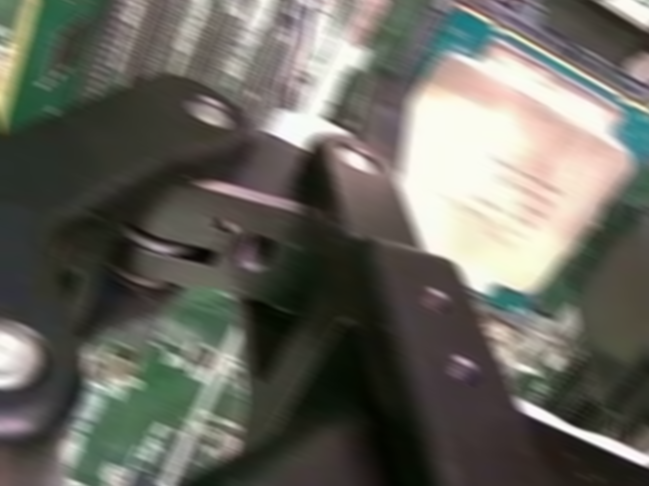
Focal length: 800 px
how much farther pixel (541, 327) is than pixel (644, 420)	61 mm
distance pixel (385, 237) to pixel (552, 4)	65 mm
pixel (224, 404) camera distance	206 mm
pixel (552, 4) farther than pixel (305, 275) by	28 mm
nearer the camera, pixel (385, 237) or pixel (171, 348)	pixel (385, 237)
